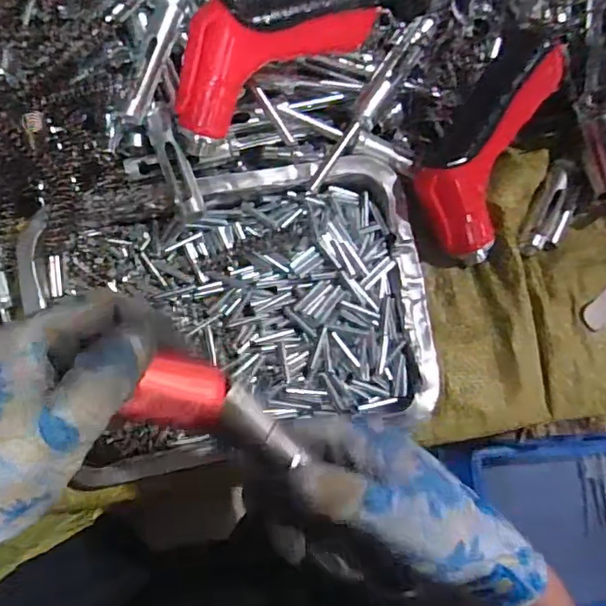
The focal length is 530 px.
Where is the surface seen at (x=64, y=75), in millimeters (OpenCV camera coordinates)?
(-150, -141, 319)

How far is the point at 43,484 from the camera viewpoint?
0.184 m

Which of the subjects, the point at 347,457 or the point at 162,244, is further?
the point at 162,244

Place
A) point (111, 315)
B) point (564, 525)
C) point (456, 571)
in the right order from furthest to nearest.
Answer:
1. point (564, 525)
2. point (456, 571)
3. point (111, 315)

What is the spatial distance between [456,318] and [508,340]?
0.117ft

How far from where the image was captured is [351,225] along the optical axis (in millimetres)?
372

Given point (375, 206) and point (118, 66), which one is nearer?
point (118, 66)

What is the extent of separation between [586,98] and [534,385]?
0.192 metres

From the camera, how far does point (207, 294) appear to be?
349mm

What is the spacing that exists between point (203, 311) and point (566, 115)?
0.956 feet

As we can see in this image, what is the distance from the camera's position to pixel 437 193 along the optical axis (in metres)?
0.358

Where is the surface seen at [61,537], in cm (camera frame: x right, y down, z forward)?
(-19.2, 18.5, 38.5)

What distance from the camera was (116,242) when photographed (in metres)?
0.344

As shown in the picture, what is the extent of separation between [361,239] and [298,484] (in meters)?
0.186

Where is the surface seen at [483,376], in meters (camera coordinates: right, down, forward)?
(0.117, 0.051, 0.385)

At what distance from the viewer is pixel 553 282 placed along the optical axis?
41.5cm

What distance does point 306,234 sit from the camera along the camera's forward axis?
358mm

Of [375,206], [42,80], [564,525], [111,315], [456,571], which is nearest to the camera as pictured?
[111,315]

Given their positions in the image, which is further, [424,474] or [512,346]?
[512,346]

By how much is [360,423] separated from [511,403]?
0.151 metres

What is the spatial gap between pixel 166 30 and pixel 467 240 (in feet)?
0.768

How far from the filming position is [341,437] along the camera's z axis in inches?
10.80

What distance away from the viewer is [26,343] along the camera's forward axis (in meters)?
0.194
